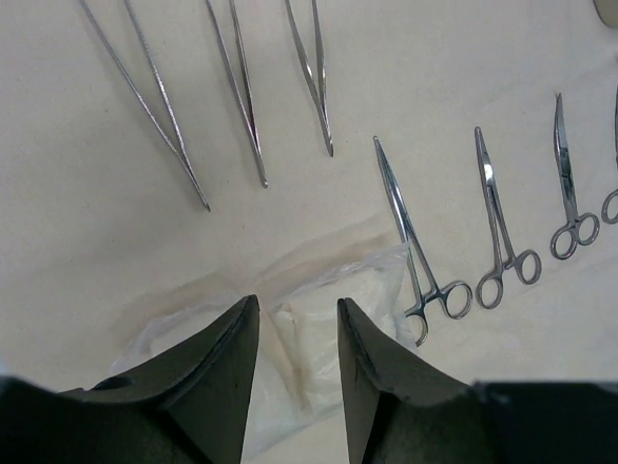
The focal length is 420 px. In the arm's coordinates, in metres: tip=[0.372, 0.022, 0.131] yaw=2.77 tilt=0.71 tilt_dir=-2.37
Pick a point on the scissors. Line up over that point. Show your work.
Scissors: at (407, 234)
Spot straight below the gripper: (245, 242)
Error right in the picture ≈ 0.113 m
Error up in the picture ≈ -0.002 m
Picture right, in the arm's axes = (cos(yaw), sin(yaw)) = (cos(2.77), sin(2.77)) = (-0.932, 0.363)
Picture up, in the arm's axes = (-sin(yaw), cos(yaw)) = (-0.363, -0.932)
Move = error right × picture right + error up × picture up = 0.113 × (-0.932, 0.363) + (-0.002) × (-0.363, -0.932) = (-0.105, 0.043) m
New position = tip + move = (0.372, 0.022) + (-0.105, 0.043) = (0.267, 0.065) m
Length of the move = √((-0.105)² + 0.043²) = 0.113 m
Lined up before the move (within 0.02 m)? 0.113 ≥ 0.02, so no
